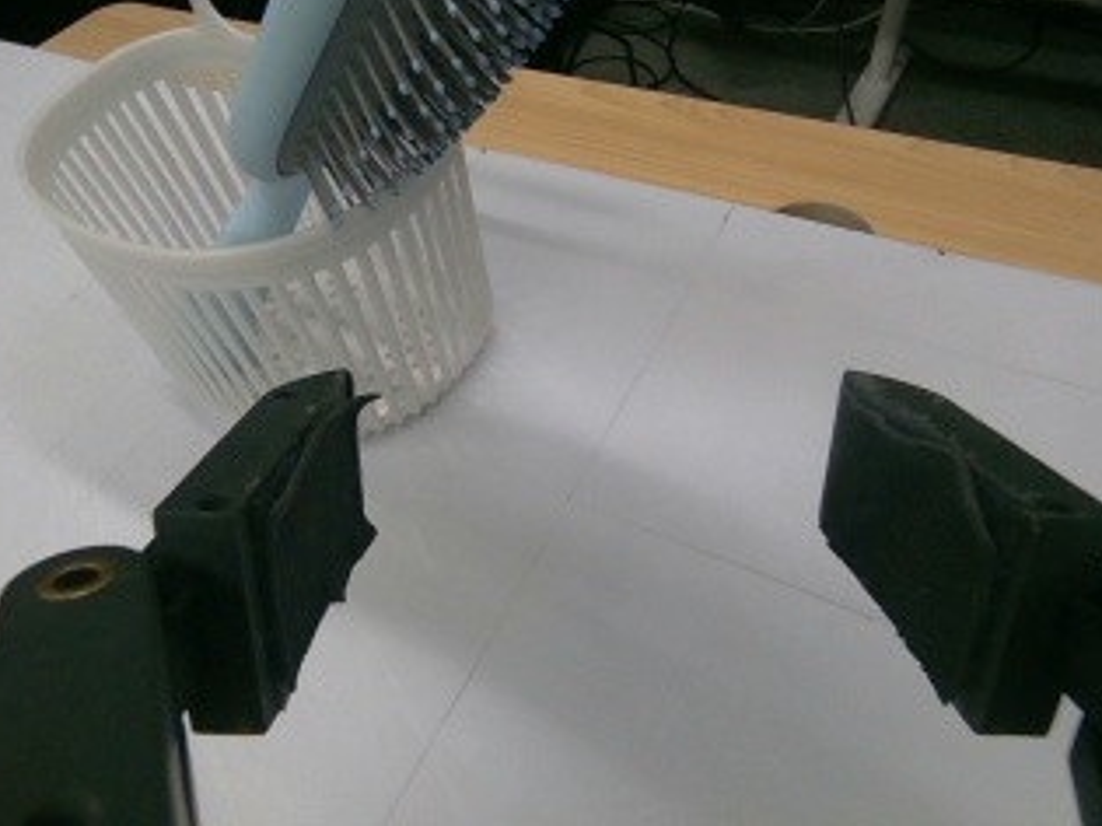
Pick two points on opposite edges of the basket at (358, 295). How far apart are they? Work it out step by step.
Physical span ≈ 15.4 cm
Opposite edges: (47, 113), (473, 355)
Span in the image = √((473 - 47)² + (355 - 113)²) = 490 px
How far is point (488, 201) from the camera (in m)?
0.33
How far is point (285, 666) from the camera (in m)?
0.08
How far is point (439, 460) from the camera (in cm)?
25.1
